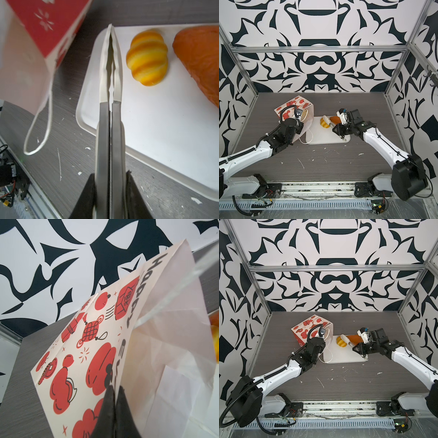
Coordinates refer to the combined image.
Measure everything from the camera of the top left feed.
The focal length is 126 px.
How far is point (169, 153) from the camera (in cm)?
20.4
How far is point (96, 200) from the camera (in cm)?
6.9
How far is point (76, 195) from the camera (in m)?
0.296
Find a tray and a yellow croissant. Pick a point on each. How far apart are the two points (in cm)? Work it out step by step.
Tray: pixel (181, 142), depth ≈ 19.7 cm
Yellow croissant: pixel (146, 58), depth ≈ 19.3 cm
Difference in the image plane ≈ 13.4 cm
Depth difference = 19.7 - 19.3 = 0.4 cm
Total distance = sqrt(difference in the image plane^2 + depth difference^2) = sqrt(13.4^2 + 0.4^2) = 13.4 cm
